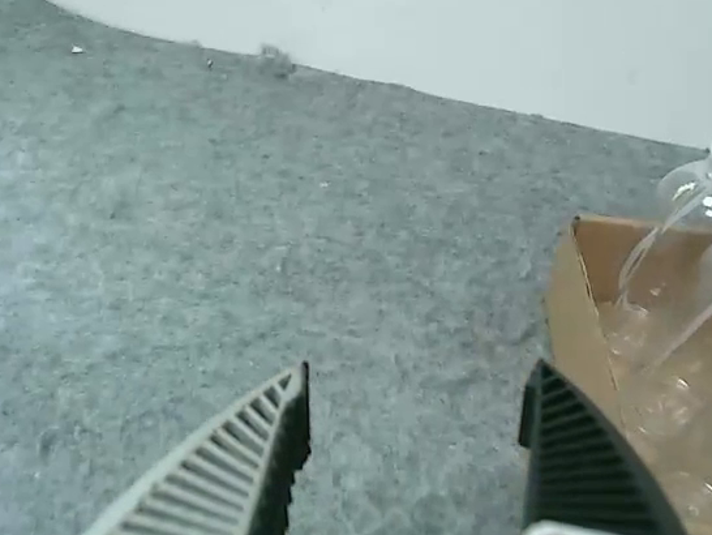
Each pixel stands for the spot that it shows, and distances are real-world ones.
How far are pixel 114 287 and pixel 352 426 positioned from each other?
11.8 centimetres

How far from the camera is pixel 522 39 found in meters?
0.41

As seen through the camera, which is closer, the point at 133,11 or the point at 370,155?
the point at 370,155

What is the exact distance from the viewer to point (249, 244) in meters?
0.27

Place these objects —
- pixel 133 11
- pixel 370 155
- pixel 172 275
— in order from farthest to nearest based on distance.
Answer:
pixel 133 11, pixel 370 155, pixel 172 275

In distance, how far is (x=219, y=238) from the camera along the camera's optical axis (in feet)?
0.89

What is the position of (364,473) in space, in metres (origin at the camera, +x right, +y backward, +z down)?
(0.003, -0.205, 0.072)

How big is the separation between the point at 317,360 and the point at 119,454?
7.7 cm

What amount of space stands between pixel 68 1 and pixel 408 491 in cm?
39.2

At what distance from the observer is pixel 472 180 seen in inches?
12.18

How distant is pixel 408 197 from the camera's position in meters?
0.30

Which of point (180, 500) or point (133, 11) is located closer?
point (180, 500)

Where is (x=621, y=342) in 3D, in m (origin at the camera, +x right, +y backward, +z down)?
(0.114, -0.249, 0.032)

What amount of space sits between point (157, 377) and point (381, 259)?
0.11 m

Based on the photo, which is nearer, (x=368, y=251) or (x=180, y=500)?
(x=180, y=500)

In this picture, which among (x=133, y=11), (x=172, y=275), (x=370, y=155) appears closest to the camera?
(x=172, y=275)

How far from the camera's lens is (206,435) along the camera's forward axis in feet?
0.33

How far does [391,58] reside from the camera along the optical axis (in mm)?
433

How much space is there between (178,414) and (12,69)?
0.25 m

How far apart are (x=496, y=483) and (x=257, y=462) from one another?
0.13 meters

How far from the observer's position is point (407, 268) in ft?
0.88

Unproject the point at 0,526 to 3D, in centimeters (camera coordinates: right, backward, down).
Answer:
(-11.4, -18.9, 8.3)

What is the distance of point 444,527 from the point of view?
19.4cm
